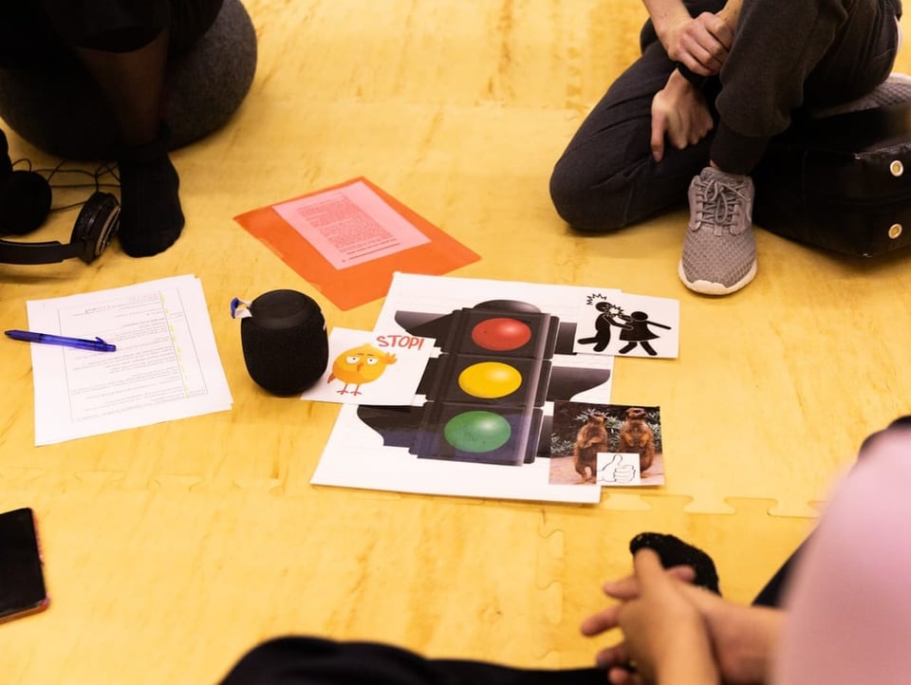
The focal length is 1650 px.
The true width of the grey sneaker at column 719, row 234 is 0.08 metres.
The black sock at column 149, row 199 measures 0.07 metres across.
In the real world, the longest dimension of the orange plastic folder is about 0.31 metres.
The traffic light poster is approximately 0.31 metres in width.
The photo places the orange plastic folder at a depth of 2.07 metres.
